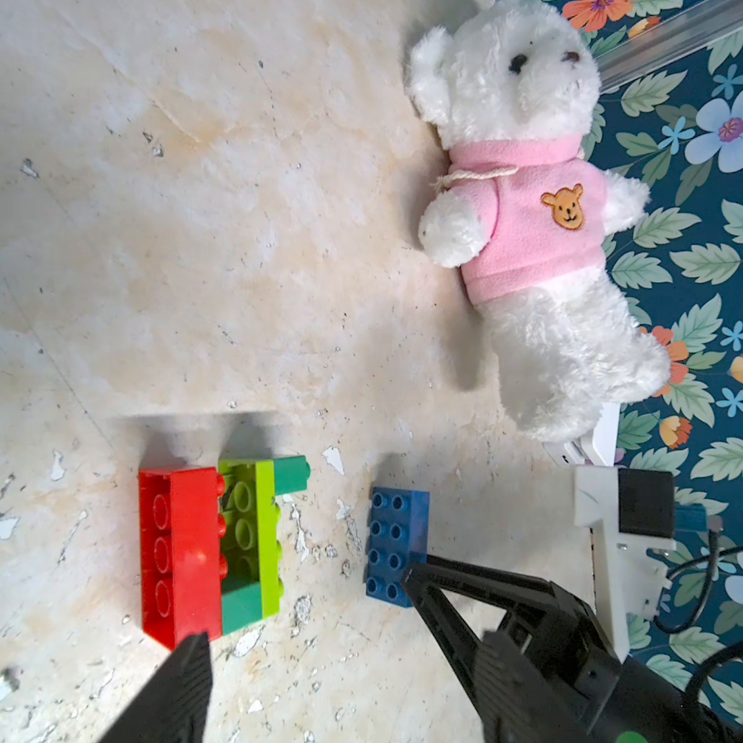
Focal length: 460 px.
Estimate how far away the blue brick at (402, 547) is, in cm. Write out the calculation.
Real span: about 3.8 cm
Opposite edges: (367, 545), (427, 549)
Span in the image = sqrt((427 - 367)^2 + (549 - 545)^2) = 60 px
Distance = focal length * real span / span in the image = 460 * 3.8 / 60 = 29.1 cm
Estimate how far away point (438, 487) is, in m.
0.357
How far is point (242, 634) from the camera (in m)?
0.228
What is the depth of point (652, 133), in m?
0.600
